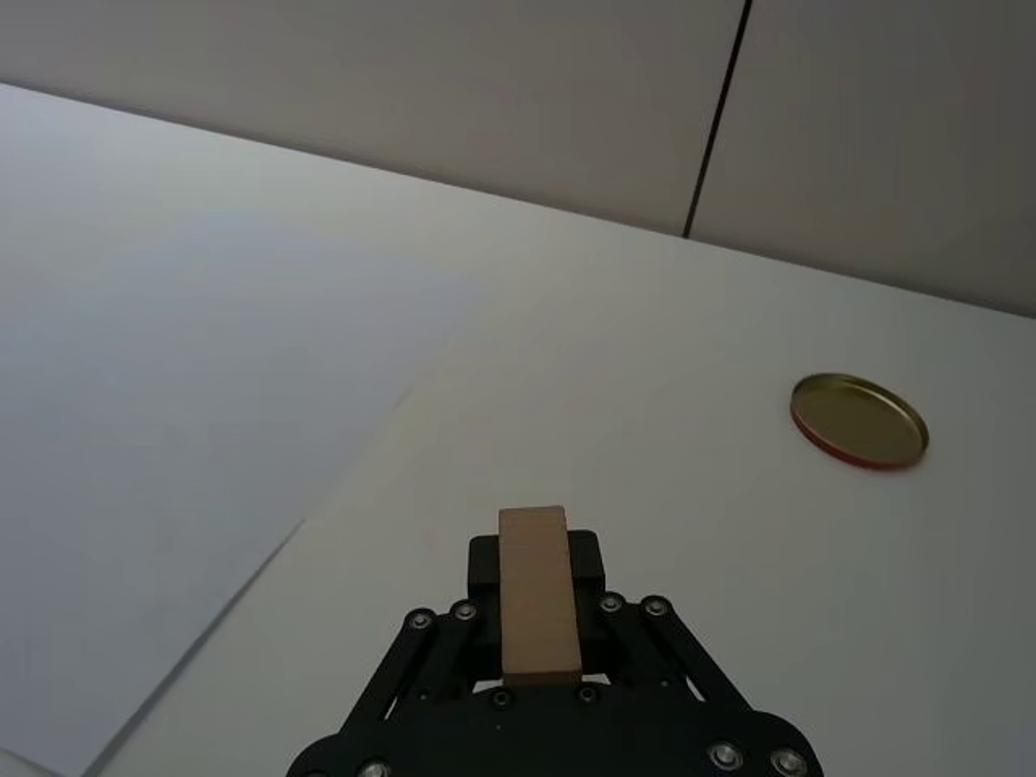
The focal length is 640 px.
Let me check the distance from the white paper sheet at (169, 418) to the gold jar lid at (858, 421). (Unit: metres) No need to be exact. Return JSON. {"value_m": 0.34}
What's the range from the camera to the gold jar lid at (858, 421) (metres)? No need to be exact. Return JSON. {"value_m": 0.33}
